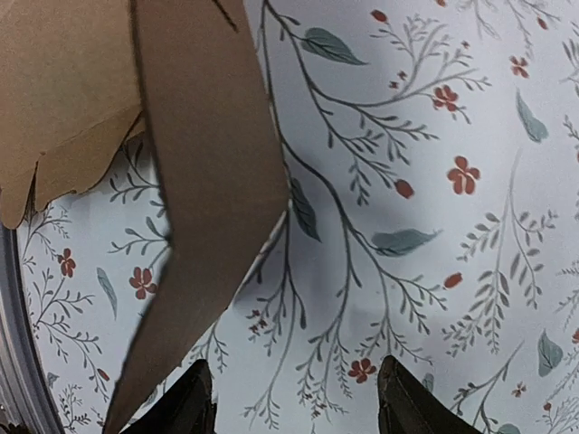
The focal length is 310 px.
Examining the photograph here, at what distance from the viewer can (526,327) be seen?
0.405 feet

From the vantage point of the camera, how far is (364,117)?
0.418ft

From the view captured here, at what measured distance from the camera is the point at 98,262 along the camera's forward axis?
0.155 meters

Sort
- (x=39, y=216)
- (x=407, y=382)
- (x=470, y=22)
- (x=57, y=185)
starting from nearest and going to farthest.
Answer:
(x=407, y=382) → (x=470, y=22) → (x=57, y=185) → (x=39, y=216)

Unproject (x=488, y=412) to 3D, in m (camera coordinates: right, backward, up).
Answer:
(0.116, -0.130, -0.116)

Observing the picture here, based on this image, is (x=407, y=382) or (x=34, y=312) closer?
(x=407, y=382)

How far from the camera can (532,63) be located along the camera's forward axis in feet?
0.363

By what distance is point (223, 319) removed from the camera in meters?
0.146

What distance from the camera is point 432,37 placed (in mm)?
118

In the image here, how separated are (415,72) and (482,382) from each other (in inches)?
6.45

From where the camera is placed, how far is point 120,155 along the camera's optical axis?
14.6cm

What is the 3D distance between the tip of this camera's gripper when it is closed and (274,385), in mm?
65

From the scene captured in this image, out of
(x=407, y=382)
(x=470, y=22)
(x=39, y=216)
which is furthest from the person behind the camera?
(x=39, y=216)

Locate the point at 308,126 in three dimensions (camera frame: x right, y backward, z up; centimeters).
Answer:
(0.8, -13.1, 3.9)

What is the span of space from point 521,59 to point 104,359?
30.0cm

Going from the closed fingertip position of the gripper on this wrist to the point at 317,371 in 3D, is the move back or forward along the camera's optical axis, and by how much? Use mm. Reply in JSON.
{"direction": "forward", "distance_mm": 48}

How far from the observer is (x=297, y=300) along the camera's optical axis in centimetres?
13.9

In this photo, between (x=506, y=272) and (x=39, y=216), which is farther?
(x=39, y=216)

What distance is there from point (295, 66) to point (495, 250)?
127mm

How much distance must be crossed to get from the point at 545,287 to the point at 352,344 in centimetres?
10.7

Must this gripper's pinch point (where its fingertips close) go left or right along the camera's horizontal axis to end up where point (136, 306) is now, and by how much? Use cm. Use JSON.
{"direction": "left", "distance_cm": 8.8}

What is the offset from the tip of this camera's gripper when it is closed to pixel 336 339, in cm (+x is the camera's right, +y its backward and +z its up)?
(2.1, -4.5, -0.6)

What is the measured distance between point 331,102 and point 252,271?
84mm

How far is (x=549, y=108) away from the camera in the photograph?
11.2 centimetres

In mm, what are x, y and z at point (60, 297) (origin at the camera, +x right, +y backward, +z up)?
(-156, -164, -56)

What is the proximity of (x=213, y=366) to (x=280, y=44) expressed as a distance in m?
0.167
